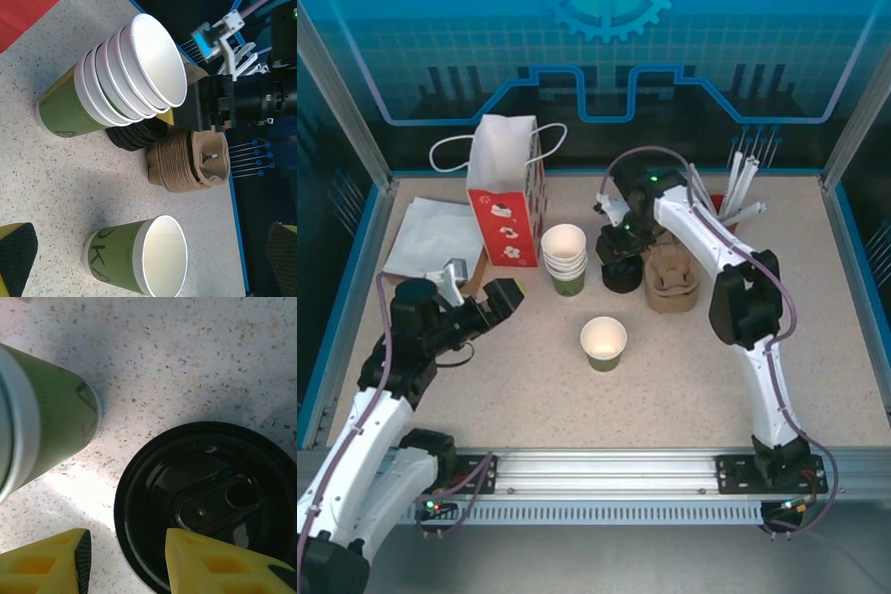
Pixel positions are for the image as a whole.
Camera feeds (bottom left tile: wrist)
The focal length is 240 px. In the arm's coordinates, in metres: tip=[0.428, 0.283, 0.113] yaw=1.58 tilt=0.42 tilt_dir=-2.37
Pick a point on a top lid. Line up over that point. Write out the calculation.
Top lid: at (216, 502)
Going straight down, the gripper lands at: (143, 511)
Gap right in the picture ≈ 0.034 m
Gap up in the picture ≈ 0.004 m
Picture right, in the arm's axes = (cos(yaw), sin(yaw)) = (cos(1.58), sin(1.58)) = (-0.009, 1.000)
Picture up, in the arm's axes = (-sin(yaw), cos(yaw)) = (-1.000, -0.009)
Move = gap right × picture right + gap up × picture up = 0.034 × (-0.009, 1.000) + 0.004 × (-1.000, -0.009) = (-0.004, 0.034) m
New position = tip + move = (0.428, 0.283) + (-0.004, 0.034) = (0.424, 0.317) m
Length of the move = √((-0.004)² + 0.034²) = 0.034 m
Lined up before the move (within 0.02 m)? 0.034 ≥ 0.02, so no
